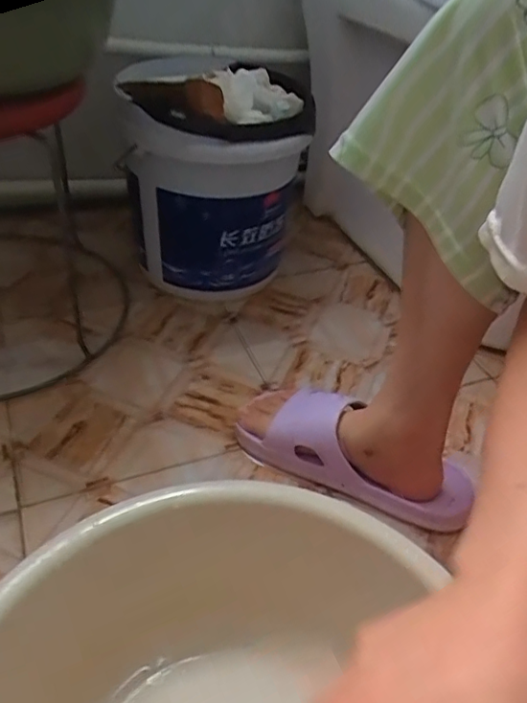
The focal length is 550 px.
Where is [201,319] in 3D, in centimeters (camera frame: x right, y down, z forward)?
(-8.7, -4.5, 77.6)

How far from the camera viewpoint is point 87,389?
665 mm

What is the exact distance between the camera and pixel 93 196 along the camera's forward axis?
0.914 metres

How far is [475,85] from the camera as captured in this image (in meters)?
0.347

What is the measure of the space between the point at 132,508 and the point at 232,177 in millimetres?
418

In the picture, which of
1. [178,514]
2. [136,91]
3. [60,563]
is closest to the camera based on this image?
[60,563]

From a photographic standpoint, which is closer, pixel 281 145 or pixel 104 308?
pixel 281 145

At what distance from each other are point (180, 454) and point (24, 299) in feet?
1.118

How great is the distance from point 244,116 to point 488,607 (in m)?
0.571

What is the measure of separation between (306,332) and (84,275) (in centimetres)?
33.7

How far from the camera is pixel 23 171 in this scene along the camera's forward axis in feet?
2.856

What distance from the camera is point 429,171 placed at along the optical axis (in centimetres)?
39.5

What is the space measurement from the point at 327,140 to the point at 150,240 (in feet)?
1.226

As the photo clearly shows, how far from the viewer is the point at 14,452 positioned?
58.4cm

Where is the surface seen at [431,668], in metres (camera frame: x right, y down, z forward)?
(0.071, 0.134, 0.234)

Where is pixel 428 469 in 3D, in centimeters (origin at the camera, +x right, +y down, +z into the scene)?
(16.5, 11.8, 54.9)

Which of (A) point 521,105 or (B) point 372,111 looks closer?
(A) point 521,105

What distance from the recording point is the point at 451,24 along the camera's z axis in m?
0.349

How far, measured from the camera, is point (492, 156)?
0.361 meters

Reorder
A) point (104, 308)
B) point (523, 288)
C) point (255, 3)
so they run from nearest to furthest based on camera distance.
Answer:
1. point (523, 288)
2. point (104, 308)
3. point (255, 3)

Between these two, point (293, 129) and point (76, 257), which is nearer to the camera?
point (293, 129)

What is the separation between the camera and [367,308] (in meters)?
0.839

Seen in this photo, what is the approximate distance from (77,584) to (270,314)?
487 millimetres
